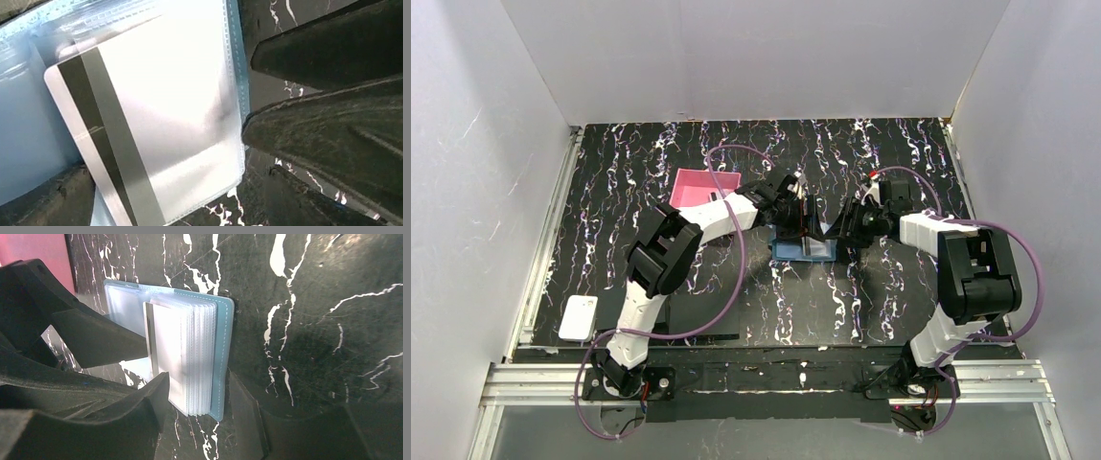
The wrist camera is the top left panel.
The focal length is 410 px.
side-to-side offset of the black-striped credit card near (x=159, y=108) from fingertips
left: 0.006 metres

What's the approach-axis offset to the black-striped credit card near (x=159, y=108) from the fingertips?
0.014 metres

